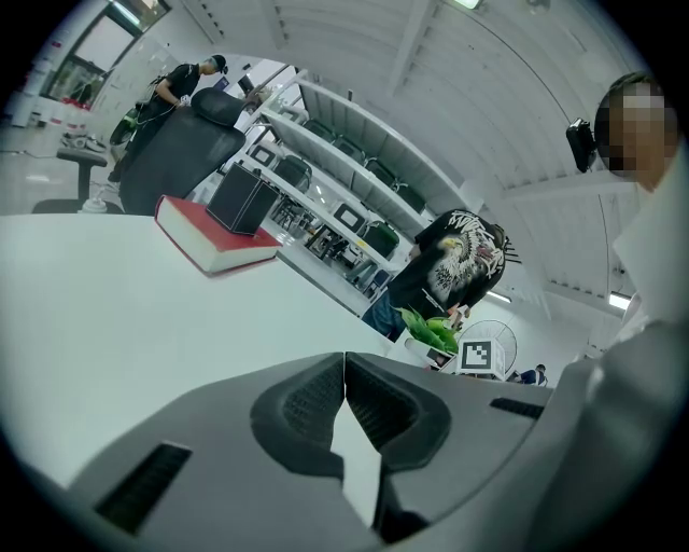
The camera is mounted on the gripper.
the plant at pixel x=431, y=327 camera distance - 33 cm
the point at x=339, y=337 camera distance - 36 cm
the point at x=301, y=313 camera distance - 34 cm
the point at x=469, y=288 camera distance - 70 cm
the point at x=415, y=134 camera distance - 173 cm
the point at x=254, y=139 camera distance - 451 cm
